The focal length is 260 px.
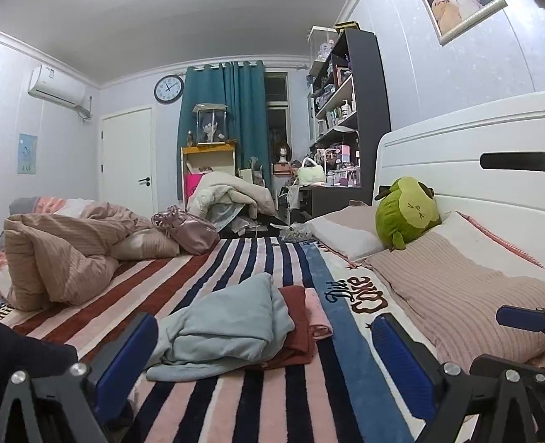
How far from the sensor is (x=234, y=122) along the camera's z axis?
2.859 metres

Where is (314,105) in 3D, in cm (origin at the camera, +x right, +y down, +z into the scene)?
(47.3, -131.1, 262.4)

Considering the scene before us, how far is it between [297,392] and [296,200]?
1.658 metres

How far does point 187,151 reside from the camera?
8.951 ft

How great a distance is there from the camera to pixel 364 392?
0.293 meters

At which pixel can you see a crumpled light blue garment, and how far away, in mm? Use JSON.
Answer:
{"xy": [226, 330], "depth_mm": 371}

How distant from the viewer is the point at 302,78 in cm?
295.5

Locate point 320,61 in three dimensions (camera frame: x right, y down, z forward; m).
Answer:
(0.463, -1.538, 2.044)

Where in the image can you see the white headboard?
(495, 160)

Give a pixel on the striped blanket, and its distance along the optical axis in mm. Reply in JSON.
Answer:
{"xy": [250, 429], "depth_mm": 236}

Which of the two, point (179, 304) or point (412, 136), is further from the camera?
point (412, 136)

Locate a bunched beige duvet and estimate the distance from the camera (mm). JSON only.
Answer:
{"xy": [60, 260], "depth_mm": 489}

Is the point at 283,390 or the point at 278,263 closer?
the point at 283,390

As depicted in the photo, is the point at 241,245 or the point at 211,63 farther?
the point at 211,63

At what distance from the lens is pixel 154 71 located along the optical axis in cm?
276.3

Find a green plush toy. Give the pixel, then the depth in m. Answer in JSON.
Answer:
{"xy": [408, 214], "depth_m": 0.762}

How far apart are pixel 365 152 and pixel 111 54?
3.031m

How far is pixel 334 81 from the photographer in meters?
1.878

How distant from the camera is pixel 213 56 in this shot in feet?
9.036

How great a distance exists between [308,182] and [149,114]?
2.343 m

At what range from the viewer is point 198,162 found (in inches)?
112.07

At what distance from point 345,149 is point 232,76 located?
178.3cm
